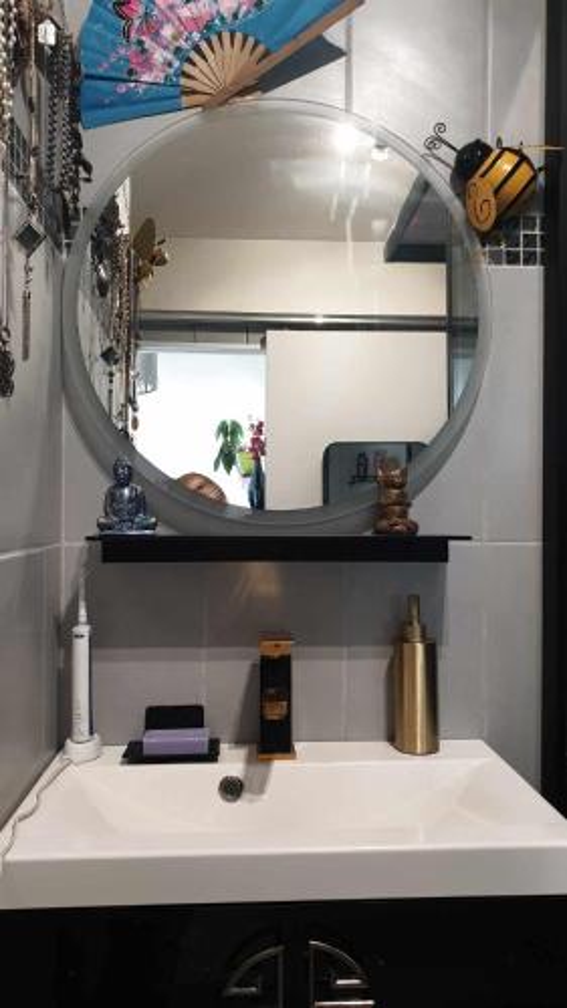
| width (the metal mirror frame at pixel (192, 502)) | 51.4 cm |
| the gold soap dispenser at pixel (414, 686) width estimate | 4.9 cm |
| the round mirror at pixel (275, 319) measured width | 52.1 cm |
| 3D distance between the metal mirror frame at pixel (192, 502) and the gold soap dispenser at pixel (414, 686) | 33.9 cm |
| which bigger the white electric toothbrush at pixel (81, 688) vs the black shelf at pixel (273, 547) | the black shelf |
